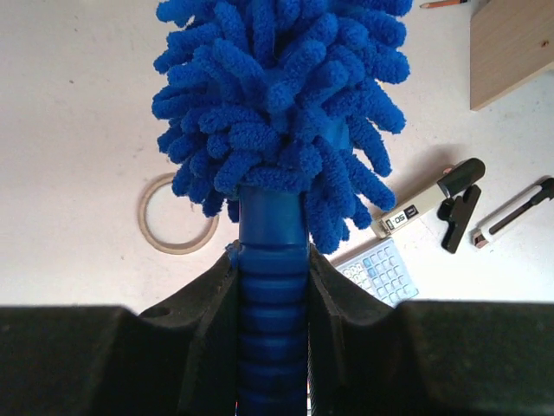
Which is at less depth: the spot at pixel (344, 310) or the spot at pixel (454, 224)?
spot at pixel (344, 310)
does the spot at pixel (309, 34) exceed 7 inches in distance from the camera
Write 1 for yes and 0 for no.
0
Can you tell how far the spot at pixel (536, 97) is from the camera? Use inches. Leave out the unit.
20.2
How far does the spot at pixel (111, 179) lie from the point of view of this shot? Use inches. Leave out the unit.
15.6
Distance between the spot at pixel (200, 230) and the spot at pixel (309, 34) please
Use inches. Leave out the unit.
13.1
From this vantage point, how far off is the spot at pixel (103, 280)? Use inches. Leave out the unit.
14.9
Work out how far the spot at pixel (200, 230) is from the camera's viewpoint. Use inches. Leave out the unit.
15.9
